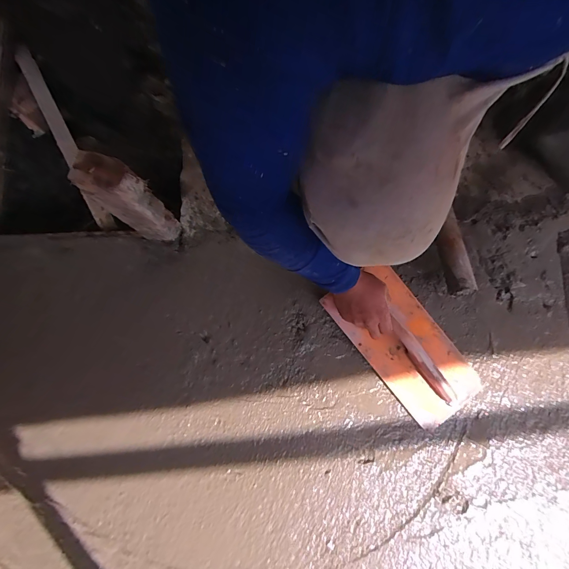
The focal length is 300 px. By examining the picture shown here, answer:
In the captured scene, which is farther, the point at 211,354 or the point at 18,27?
the point at 18,27

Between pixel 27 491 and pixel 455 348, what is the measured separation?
35.74 inches

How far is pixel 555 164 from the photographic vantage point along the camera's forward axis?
67.3cm

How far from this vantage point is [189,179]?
2.436 feet

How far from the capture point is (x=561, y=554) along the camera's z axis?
21.64 inches

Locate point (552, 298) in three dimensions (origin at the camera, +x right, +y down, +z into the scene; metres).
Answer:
(0.569, 0.030, 0.641)

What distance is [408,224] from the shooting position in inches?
13.07

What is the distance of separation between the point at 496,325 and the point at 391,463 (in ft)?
1.17

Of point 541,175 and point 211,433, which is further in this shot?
point 541,175

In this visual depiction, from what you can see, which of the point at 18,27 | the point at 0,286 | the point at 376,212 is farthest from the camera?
the point at 18,27

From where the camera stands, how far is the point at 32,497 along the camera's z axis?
1.958 ft

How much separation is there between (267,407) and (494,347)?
0.48m

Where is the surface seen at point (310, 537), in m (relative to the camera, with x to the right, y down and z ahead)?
(0.050, 0.480, 0.572)

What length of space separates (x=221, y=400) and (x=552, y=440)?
65.5cm

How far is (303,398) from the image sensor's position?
0.62 metres

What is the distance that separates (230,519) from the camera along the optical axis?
0.58m

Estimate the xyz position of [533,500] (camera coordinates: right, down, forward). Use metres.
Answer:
(0.471, 0.409, 0.570)

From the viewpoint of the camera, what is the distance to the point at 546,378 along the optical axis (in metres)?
0.61

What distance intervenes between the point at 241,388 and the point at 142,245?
39.5 cm

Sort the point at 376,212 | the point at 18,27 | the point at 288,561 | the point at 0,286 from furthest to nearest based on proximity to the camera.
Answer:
1. the point at 18,27
2. the point at 0,286
3. the point at 288,561
4. the point at 376,212

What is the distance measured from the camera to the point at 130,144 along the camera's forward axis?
2.809ft

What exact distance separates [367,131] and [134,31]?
75.5cm
